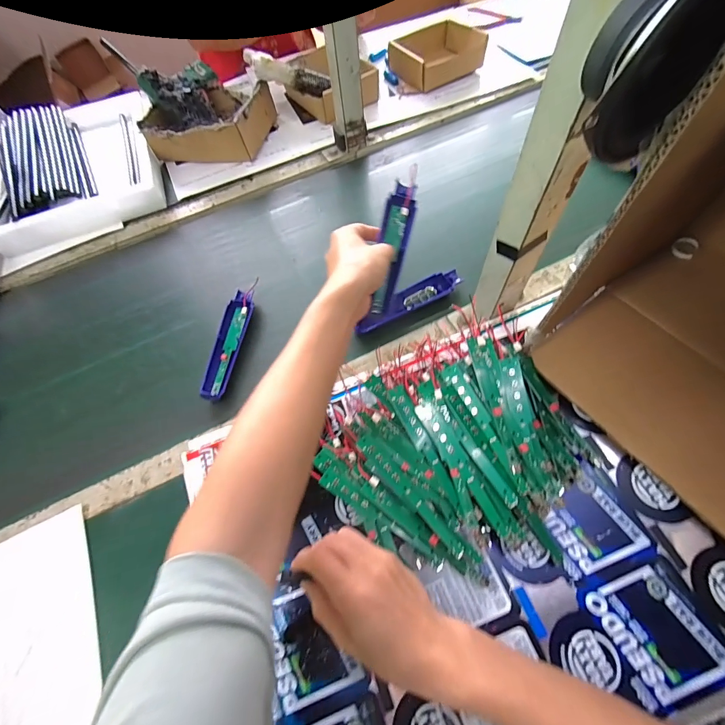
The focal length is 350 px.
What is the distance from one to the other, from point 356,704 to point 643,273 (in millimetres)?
625

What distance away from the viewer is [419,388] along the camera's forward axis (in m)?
0.375

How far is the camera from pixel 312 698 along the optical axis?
0.301 m

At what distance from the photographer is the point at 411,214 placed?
0.431 metres

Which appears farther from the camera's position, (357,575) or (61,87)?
(61,87)

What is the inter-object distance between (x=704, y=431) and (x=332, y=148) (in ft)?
2.396

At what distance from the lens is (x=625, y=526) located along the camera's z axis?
0.340 m

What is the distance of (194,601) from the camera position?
0.173 metres

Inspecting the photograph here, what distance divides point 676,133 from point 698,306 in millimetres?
396

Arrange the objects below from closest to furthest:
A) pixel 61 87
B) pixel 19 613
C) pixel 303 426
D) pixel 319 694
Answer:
pixel 303 426, pixel 319 694, pixel 19 613, pixel 61 87

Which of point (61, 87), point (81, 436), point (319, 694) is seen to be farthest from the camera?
point (61, 87)

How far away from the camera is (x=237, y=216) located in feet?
2.056

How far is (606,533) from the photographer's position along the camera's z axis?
33.9 cm

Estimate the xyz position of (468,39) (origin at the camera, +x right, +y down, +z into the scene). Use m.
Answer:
(0.240, -0.735, 0.797)

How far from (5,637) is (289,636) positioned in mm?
282

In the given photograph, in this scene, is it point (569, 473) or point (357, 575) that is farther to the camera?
point (569, 473)

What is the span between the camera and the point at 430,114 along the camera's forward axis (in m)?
0.725

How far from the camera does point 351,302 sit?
317mm

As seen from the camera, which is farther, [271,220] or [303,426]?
[271,220]

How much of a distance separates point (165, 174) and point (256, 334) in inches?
17.83

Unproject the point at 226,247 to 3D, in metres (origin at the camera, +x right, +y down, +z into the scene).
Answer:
(-0.228, -0.193, 0.590)

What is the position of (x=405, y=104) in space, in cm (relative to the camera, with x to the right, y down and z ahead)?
(9.2, -54.5, 74.0)

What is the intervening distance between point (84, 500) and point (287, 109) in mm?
817
